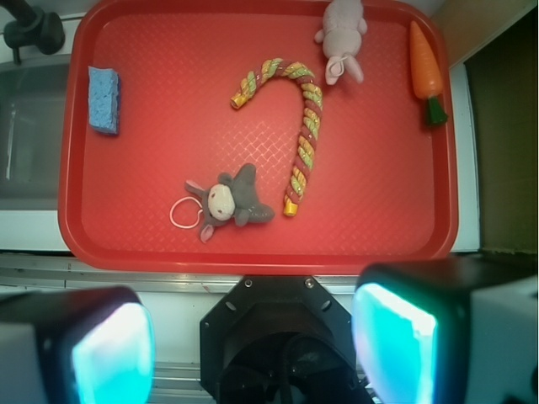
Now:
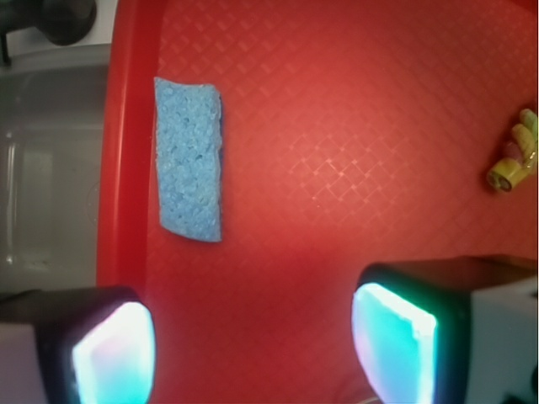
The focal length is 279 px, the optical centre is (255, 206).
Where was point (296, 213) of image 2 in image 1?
[151, 123]
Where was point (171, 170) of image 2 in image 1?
[94, 102]
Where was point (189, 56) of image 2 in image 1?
[107, 58]
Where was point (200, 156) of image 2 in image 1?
[106, 95]
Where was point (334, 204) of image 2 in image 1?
[168, 118]
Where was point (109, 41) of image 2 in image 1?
[70, 52]
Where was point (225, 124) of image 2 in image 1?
[120, 86]
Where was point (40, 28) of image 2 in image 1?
[37, 45]
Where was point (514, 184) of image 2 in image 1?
[239, 104]
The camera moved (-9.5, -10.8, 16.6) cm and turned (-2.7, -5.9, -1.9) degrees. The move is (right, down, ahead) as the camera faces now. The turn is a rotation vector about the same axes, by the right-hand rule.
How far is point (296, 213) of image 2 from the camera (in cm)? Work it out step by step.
Same point in image 1: (151, 123)
Lens distortion: small
Corrected for the turn = (151, 123) rotated by (2.7, 5.9, 1.9) degrees = (184, 108)
Shift in x = 184 - 296 = -112 px
Pixels from centre = 184 - 255 = -71 px
Depth = (focal length * move right - pixels from centre * move ahead) / shift = (279 * (-9.5) - (-71) * 16.6) / (-112) = (-2650.5 - (-1178.6)) / (-112) = -1471.9 / (-112) = 13.1 cm
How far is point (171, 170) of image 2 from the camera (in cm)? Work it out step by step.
Same point in image 1: (94, 102)
Lens distortion: too large to triangulate
Depth by eye ≈ 11.3 cm
